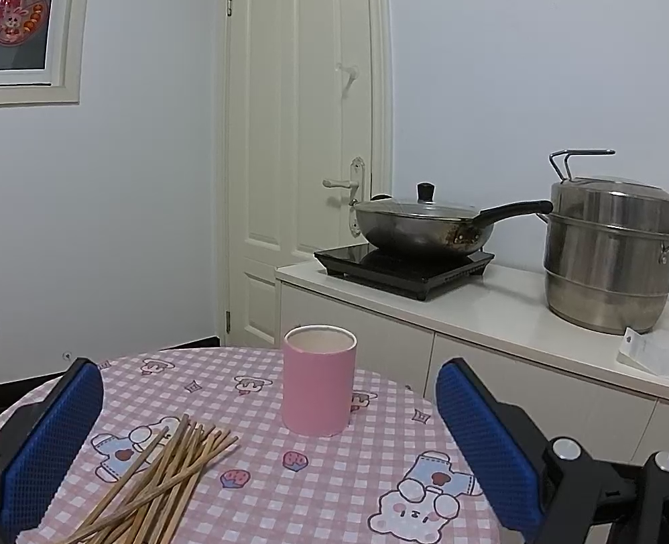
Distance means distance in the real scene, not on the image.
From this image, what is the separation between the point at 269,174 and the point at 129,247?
0.692m

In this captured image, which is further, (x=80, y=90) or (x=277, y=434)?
(x=80, y=90)

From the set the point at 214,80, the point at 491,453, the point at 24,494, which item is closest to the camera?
the point at 24,494

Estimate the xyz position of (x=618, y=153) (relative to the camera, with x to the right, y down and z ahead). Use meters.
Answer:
(0.671, -0.252, 0.769)

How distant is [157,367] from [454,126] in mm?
939

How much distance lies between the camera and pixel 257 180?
1.681 m

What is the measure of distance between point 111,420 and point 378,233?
2.006ft

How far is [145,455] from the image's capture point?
369mm

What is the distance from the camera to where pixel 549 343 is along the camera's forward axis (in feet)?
1.814

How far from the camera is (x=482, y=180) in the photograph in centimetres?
103.2

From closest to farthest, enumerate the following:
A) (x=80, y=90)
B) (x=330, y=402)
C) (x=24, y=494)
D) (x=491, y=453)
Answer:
(x=24, y=494) → (x=491, y=453) → (x=330, y=402) → (x=80, y=90)

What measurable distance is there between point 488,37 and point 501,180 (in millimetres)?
381

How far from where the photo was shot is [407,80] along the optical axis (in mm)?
1125

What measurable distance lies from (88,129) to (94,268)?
0.593 metres

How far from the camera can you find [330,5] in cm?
124.6

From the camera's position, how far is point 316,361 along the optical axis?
1.369 feet

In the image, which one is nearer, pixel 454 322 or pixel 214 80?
pixel 454 322

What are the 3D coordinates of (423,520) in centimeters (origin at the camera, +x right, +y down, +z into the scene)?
(8.8, 22.1, 32.0)

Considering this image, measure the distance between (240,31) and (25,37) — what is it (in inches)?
38.21

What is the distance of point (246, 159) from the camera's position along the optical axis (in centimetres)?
171.6

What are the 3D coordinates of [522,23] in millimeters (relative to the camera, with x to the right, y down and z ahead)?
(511, -612, 847)

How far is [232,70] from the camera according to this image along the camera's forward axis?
1685mm

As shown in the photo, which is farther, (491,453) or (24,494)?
(491,453)
